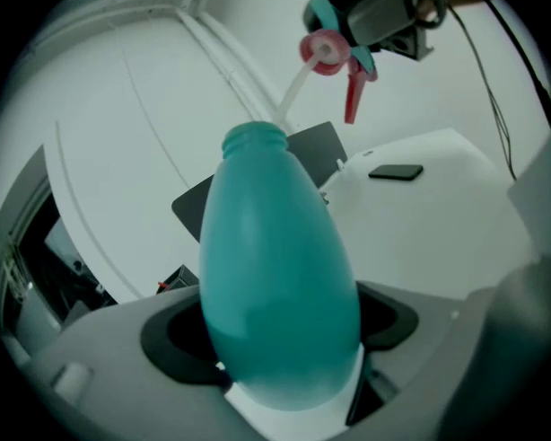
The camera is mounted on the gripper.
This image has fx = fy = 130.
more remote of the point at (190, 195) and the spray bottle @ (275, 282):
The point at (190, 195)
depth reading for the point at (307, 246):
6.0 cm
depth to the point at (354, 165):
55.7 cm
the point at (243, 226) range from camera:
6.2 cm
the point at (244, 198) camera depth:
6.6 cm
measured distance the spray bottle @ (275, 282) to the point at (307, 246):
2.1 cm
